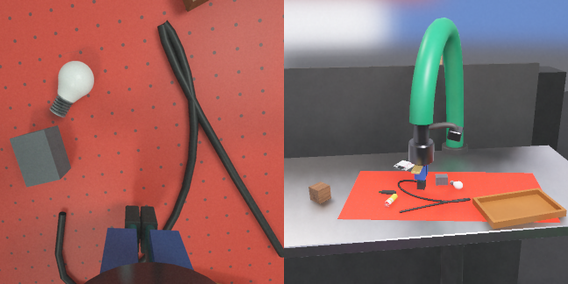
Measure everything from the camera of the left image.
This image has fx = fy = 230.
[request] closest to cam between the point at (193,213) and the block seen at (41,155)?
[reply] block seen at (41,155)
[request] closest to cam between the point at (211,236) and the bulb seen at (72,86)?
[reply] bulb seen at (72,86)
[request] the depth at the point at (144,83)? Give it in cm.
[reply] 15.6
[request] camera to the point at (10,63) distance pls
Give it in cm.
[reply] 15.3
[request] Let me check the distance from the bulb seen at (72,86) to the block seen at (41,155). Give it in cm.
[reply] 4.8
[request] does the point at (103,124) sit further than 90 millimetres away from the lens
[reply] yes
